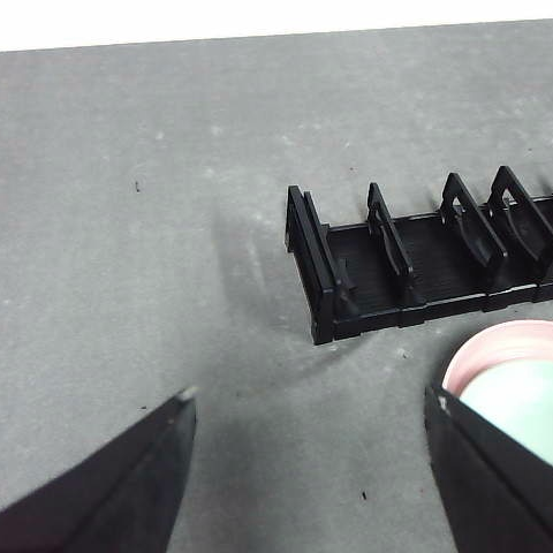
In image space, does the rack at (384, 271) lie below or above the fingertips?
Above.
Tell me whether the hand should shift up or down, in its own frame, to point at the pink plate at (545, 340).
down
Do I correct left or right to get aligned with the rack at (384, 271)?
right
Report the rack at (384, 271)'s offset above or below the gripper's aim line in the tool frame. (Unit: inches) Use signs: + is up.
-3.8
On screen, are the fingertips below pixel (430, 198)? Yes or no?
Yes.
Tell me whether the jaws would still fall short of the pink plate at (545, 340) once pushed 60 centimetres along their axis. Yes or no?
No.
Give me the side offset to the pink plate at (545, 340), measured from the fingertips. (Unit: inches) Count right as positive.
8.0
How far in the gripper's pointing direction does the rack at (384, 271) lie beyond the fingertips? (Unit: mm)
362
